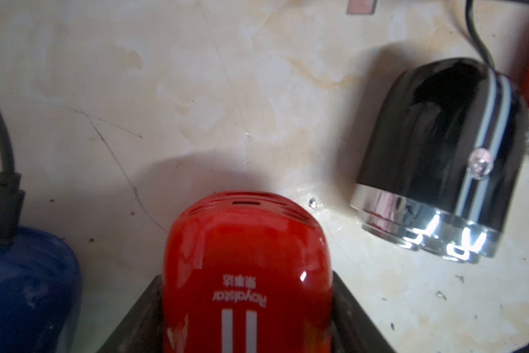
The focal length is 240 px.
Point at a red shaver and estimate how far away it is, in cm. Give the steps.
Location: (246, 241)
Endpoints: (162, 285), (332, 285)
Size in pixels = 332 − 162 = 170 px
Real size ≈ 5.2 cm
Distance = focal length × real size / size in pixels = 240 × 5.2 / 170 = 7.3 cm
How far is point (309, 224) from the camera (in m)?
0.08
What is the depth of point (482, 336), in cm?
13.5
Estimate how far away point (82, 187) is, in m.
0.09
